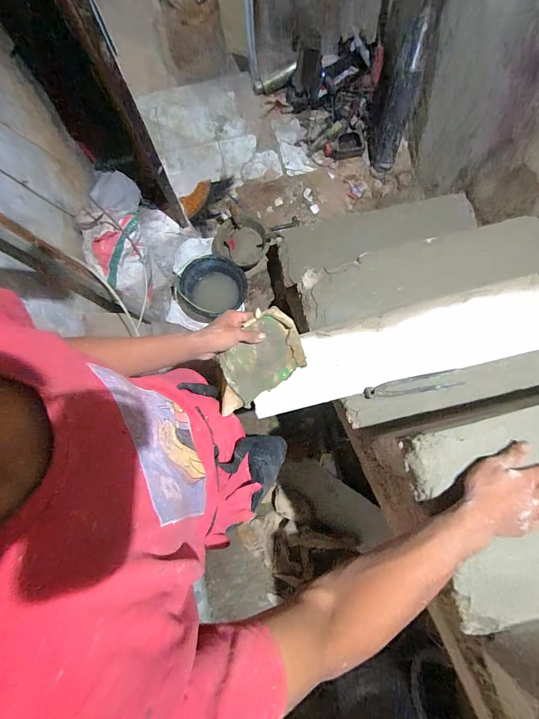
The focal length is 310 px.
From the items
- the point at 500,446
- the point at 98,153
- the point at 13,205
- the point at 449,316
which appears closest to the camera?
the point at 500,446

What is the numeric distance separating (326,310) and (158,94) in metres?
1.800

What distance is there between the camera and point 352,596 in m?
0.355

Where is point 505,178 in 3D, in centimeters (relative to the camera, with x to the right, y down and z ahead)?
(89.1, -68.6, 118.8)

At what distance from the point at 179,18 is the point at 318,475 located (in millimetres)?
2450

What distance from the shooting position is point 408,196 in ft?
5.327

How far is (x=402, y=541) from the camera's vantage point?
0.404m

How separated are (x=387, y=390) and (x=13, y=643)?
72.7 cm

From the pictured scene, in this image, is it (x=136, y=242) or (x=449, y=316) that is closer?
(x=449, y=316)

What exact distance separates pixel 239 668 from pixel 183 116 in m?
2.290

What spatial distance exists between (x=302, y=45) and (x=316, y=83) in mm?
200

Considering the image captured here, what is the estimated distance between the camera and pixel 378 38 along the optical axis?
1.639 meters

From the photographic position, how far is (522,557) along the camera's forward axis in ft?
1.518

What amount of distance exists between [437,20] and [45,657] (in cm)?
215.9

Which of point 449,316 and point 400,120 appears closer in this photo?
point 449,316

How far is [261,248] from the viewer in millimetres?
1582

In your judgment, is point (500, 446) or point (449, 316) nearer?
point (500, 446)

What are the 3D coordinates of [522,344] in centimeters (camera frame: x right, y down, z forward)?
(61.9, -3.6, 76.8)

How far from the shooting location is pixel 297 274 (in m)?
1.365

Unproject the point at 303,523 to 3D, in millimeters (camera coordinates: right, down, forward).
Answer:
(136, 663, 1275)

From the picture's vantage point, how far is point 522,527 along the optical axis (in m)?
0.434

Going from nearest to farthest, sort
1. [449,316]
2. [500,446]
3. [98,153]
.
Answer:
1. [500,446]
2. [449,316]
3. [98,153]

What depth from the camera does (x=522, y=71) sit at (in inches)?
43.71
